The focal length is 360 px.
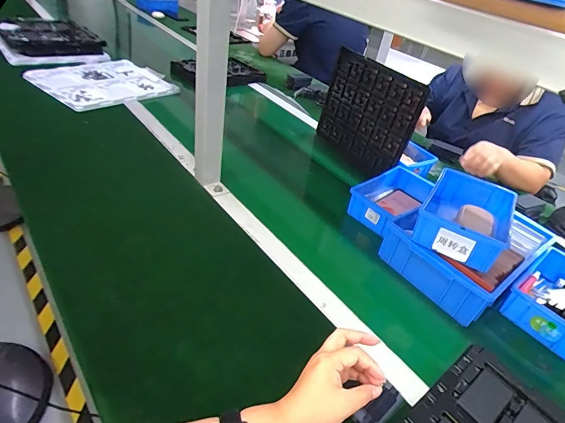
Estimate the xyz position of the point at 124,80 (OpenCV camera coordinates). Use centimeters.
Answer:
(-48.7, -40.6, 114.5)

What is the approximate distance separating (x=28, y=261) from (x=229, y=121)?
4.184 feet

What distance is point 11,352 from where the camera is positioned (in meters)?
1.125

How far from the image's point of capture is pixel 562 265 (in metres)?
0.668

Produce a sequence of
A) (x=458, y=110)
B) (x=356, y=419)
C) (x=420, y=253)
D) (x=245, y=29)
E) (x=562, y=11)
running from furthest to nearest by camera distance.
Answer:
(x=245, y=29), (x=458, y=110), (x=420, y=253), (x=356, y=419), (x=562, y=11)

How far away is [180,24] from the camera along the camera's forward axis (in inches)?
87.02

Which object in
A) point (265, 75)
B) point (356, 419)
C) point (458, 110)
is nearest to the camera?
point (356, 419)

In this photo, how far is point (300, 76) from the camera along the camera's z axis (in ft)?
4.506

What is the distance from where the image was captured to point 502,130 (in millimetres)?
1070

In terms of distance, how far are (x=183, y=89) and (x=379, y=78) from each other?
2.094ft

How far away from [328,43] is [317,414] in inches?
64.40

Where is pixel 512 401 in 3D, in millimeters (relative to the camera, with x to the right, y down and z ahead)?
(303, 251, 466)

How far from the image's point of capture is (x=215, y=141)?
713mm

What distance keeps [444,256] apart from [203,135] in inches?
18.77

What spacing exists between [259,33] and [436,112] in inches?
49.74

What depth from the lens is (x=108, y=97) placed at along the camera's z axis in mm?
1024

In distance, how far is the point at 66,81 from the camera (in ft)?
3.376

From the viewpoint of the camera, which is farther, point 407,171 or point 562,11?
point 407,171

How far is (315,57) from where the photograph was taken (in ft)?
5.649

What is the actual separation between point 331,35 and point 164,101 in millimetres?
886

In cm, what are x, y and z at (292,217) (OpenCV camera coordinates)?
(3.6, 1.9, 120.8)

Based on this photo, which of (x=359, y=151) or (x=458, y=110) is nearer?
(x=359, y=151)
